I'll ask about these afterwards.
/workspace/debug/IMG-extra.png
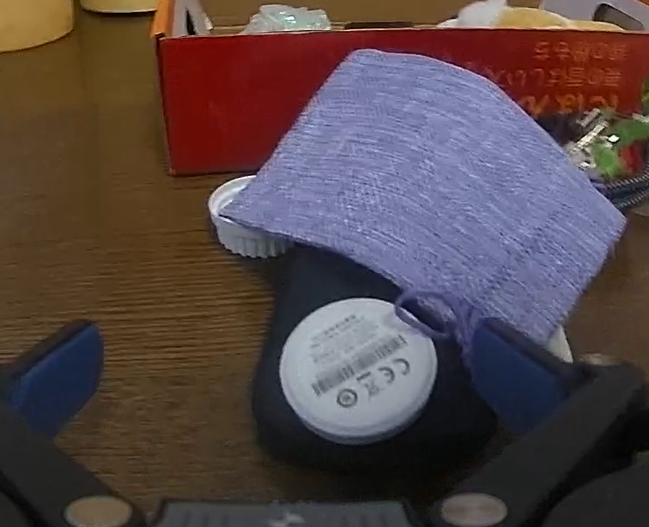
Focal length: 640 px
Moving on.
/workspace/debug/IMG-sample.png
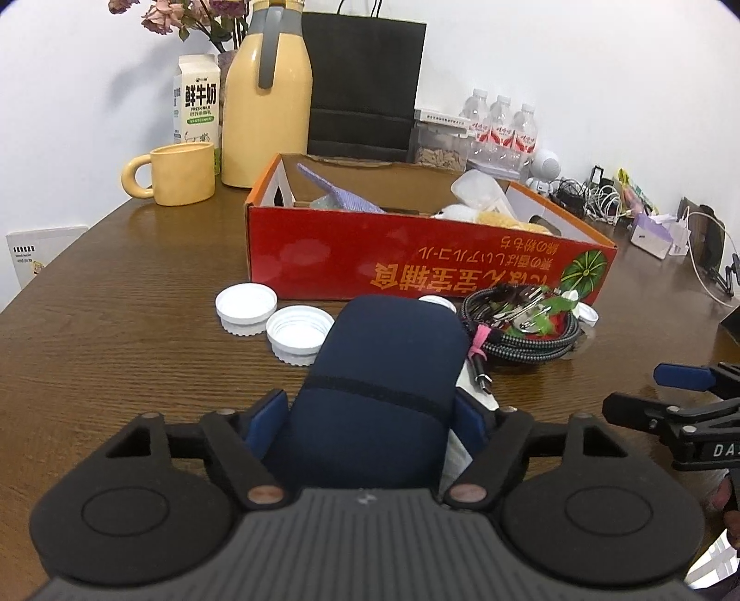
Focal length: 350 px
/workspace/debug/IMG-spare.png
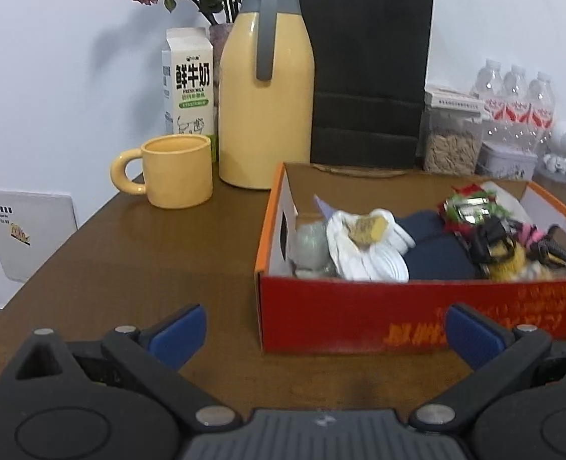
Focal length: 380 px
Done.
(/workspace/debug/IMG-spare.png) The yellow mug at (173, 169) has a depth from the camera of 18.1 inches.
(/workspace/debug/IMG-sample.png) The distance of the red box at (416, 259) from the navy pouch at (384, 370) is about 4.9 inches.
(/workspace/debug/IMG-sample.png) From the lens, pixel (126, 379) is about 6.6 inches away.
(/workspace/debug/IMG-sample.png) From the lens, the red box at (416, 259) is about 9.6 inches away.
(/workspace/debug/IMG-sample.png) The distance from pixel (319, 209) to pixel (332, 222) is 0.5 inches.
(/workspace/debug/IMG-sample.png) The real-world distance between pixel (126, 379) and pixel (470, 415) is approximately 7.4 inches.
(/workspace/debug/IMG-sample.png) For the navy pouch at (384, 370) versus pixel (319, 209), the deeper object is pixel (319, 209).
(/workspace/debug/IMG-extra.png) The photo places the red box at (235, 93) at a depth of 11.2 inches.
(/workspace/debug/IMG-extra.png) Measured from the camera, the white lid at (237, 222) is 9.6 inches away.
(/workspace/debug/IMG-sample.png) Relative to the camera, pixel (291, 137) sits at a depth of 18.6 inches.
